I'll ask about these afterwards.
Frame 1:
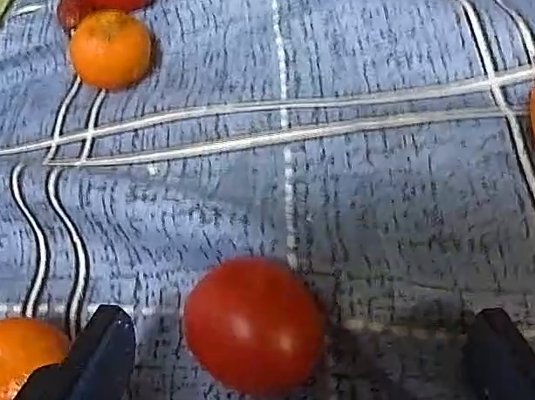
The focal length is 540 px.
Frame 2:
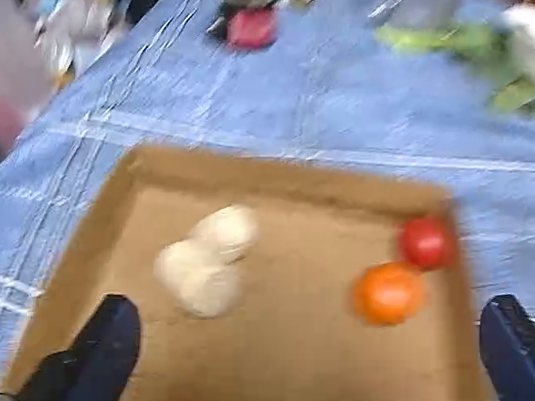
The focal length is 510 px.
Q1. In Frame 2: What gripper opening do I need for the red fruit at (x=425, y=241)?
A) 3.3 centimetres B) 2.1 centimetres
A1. A)

